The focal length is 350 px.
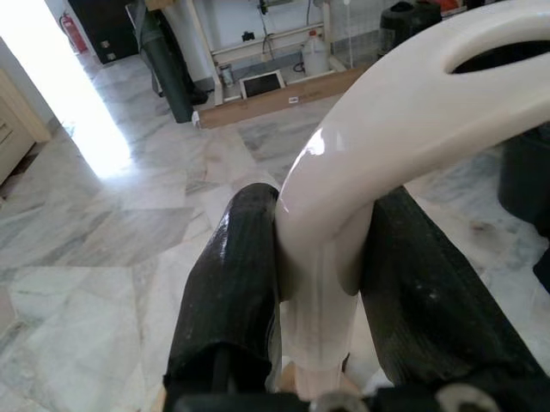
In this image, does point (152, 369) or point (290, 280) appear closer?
point (290, 280)

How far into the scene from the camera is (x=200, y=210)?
1.30 metres

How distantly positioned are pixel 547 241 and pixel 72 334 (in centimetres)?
131.8

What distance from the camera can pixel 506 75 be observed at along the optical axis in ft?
0.23

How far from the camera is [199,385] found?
86 millimetres

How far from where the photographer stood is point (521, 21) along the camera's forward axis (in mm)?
85

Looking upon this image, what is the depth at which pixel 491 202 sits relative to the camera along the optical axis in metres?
1.01

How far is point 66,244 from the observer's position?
133.5 centimetres

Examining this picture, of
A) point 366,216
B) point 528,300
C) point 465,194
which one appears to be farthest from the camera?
point 465,194

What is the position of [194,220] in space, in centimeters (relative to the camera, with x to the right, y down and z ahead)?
(-29.1, 6.5, 126.3)

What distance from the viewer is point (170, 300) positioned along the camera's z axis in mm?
1014

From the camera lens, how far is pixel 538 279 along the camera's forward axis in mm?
822

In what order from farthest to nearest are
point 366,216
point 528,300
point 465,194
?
point 465,194
point 528,300
point 366,216

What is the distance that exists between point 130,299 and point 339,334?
42.81 inches

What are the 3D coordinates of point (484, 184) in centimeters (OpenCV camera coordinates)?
(64.6, -5.4, 106.8)

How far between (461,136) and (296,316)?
0.195ft

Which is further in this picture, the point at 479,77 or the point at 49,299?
the point at 49,299

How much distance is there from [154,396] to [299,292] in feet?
2.99

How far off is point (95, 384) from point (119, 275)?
352 mm

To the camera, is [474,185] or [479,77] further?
[474,185]

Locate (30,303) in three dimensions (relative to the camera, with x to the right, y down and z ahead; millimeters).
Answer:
(-800, 331, 1136)

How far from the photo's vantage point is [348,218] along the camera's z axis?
0.07 metres

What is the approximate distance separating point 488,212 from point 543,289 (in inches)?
9.90
